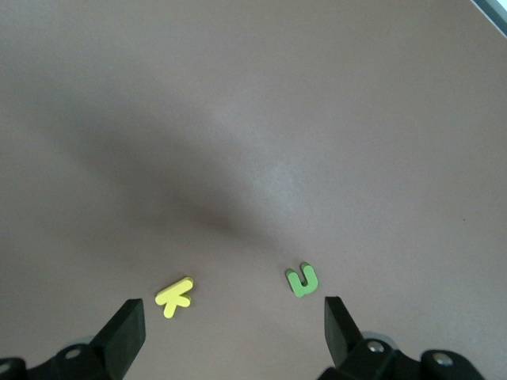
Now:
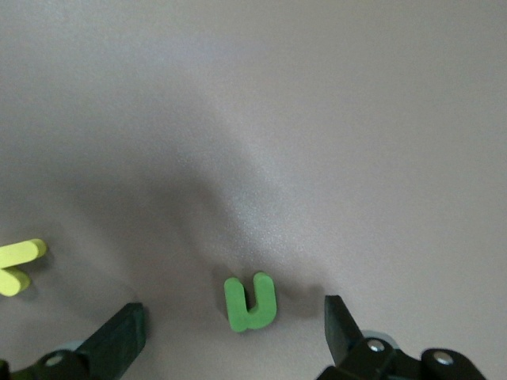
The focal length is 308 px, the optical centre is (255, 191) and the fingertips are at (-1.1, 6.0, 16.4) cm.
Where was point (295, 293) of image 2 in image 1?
[326, 270]
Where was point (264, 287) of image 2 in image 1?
[308, 271]
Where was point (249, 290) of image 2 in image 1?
[300, 274]
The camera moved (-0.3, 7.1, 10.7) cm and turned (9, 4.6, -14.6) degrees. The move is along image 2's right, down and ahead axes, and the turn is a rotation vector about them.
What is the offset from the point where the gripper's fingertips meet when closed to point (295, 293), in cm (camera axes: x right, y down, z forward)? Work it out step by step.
In image 1: (326, 270)
Lens distortion: small
Corrected for the turn = (326, 270) rotated by (-9, -4.6, 14.6) degrees = (275, 336)
Parallax in y = 336 - 293 = 43 px
Pixels from centre = 336 - 191 = 145 px
Depth = (focal length * move down - pixels from centre * move ahead) / parallax = (308 * 7.1 - 145 * 10.7) / 43 = (2186.8 - 1551.5) / 43 = 635.3 / 43 = 14.8 cm
Right of the camera = (x - centre x) * depth / focal length = (295 - 255) * 14.8 / 308 = 1.9 cm
Down from the camera = (y - centre y) * depth / focal length = (293 - 191) * 14.8 / 308 = 4.9 cm
Offset = (right, down, depth) - fingertips = (1.9, 4.9, 14.8) - (-1.1, 6.0, 16.4) = (3.0, -1.1, -1.6) cm
Between the fingers? maybe
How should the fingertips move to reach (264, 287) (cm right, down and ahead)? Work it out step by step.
In image 1: (308, 271)
Lens distortion: small
Corrected for the turn = (308, 271) rotated by (-9, -4.6, 14.6) degrees = (256, 332)
Parallax in y = 332 - 287 = 45 px
Pixels from centre = 332 - 191 = 141 px
Depth = (focal length * move down - pixels from centre * move ahead) / parallax = (308 * 7.1 - 141 * 10.7) / 45 = (2186.8 - 1508.7) / 45 = 678.1 / 45 = 15.1 cm
Right of the camera = (x - centre x) * depth / focal length = (264 - 255) * 15.1 / 308 = 0.4 cm
Down from the camera = (y - centre y) * depth / focal length = (287 - 191) * 15.1 / 308 = 4.7 cm
Offset = (right, down, depth) - fingertips = (0.4, 4.7, 15.1) - (-1.1, 6.0, 16.4) = (1.5, -1.3, -1.3) cm
Between the fingers? maybe
